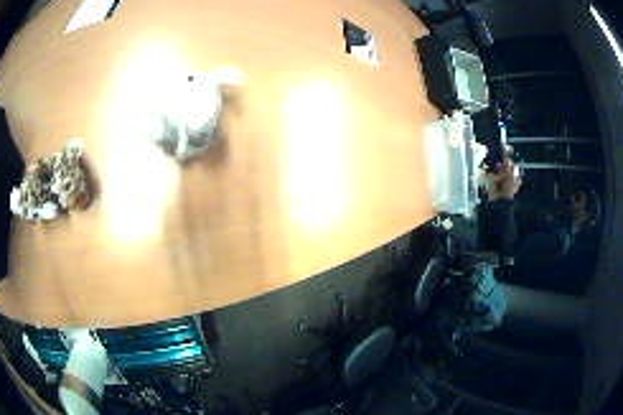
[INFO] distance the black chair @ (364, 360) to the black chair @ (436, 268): 1.08 m.
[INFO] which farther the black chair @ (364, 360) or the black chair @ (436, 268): The black chair @ (436, 268).
